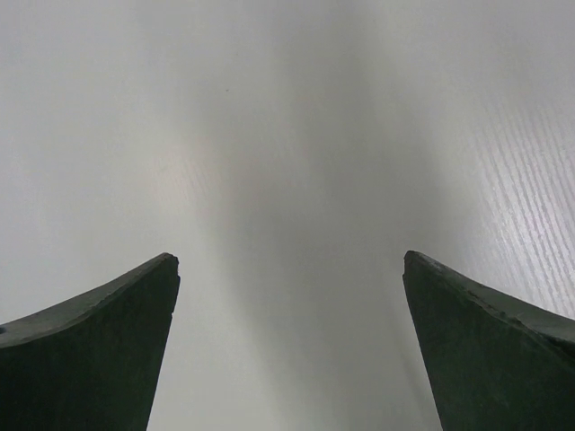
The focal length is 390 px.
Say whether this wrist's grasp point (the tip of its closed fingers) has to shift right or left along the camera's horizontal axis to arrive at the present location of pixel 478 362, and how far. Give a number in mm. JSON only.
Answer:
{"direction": "right", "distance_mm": 44}

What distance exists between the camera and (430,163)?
21.2 cm

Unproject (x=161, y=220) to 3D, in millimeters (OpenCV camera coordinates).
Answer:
(-93, 4, 286)

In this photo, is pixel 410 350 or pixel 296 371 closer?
pixel 410 350

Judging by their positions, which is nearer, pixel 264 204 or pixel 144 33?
pixel 264 204

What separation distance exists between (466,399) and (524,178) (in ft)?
0.461

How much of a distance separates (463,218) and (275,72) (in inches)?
5.57

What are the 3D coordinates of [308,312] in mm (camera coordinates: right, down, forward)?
(14, 62, 247)

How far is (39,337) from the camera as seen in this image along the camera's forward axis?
0.071 m

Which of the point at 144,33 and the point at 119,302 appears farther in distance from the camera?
the point at 144,33

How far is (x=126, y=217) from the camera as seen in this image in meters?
0.298

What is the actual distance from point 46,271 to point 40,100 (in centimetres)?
14.7

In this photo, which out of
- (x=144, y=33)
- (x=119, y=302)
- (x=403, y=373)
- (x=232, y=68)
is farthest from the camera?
(x=144, y=33)

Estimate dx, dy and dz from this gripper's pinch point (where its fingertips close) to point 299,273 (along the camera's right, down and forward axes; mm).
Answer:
(7, 19, 98)

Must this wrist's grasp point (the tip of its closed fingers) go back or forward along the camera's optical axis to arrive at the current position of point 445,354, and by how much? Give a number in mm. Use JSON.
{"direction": "back", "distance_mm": 40}

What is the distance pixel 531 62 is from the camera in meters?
0.189

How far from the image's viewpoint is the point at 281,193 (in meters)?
0.247

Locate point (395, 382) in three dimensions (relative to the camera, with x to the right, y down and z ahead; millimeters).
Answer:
(65, 101, 230)

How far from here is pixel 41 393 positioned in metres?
0.069

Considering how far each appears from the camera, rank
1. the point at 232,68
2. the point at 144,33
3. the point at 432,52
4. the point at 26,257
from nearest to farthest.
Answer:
the point at 432,52 → the point at 232,68 → the point at 144,33 → the point at 26,257

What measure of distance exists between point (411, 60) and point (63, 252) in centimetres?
30.8

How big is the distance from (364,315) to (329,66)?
0.150m

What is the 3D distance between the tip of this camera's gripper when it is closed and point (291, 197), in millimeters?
100

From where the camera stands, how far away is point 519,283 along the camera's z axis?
20.0 centimetres

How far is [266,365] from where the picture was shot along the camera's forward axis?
0.263m

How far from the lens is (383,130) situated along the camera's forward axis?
22.0cm

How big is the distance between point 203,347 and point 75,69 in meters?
0.239
